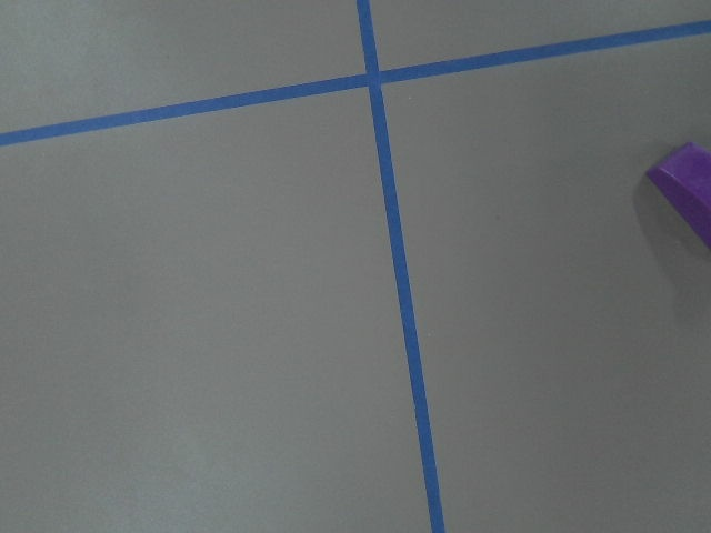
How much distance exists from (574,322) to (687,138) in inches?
6.35

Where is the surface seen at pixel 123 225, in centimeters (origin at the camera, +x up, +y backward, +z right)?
(3.4, -40.8, -18.3)

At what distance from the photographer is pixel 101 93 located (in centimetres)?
41.0

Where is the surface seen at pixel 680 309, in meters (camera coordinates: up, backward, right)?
(-0.030, -0.383, 0.241)

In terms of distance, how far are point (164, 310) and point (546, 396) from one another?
300 millimetres

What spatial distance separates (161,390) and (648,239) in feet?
1.276

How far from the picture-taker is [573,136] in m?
0.390

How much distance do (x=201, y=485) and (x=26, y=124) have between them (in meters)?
0.320

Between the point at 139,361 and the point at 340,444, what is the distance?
170 millimetres

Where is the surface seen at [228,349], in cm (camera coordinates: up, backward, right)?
(-6.2, -40.2, -9.9)

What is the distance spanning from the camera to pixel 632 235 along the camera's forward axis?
386mm

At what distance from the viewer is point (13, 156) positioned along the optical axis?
1.357 feet

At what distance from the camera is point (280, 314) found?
15.76 inches

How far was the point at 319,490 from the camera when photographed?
397 mm

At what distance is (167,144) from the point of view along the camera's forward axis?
0.407m

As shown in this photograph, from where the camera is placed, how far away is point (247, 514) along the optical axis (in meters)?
0.400

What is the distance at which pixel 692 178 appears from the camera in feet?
1.175

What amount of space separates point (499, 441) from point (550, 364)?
0.069 metres
